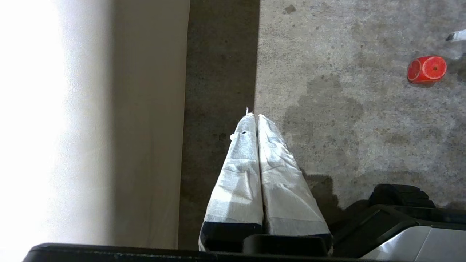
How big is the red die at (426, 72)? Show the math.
Real span ≈ 5.7 cm
Opposite edges: (426, 56), (426, 83)
Apparent span = 83 − 56 = 27 px
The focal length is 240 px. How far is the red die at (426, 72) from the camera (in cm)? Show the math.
Distance = focal length × real span ÷ apparent span = 240 × 5.7 ÷ 27 = 50.7 cm
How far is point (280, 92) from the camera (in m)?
0.553
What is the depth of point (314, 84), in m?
0.549
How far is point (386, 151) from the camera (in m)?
0.554
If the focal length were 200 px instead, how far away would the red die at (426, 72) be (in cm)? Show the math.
Distance = focal length × real span ÷ apparent span = 200 × 5.7 ÷ 27 = 42.2 cm
